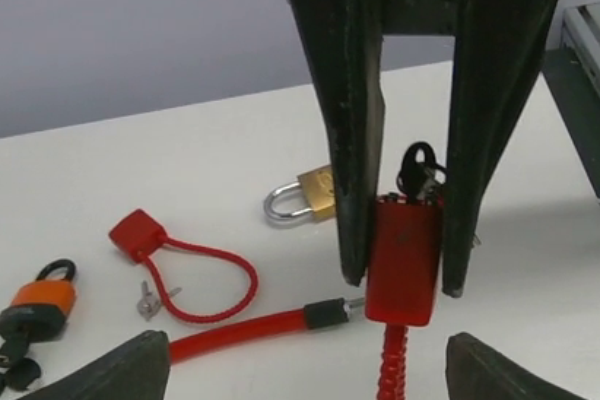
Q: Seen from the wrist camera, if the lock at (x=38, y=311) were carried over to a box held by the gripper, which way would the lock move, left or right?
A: right
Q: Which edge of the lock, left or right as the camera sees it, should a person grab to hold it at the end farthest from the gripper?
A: left
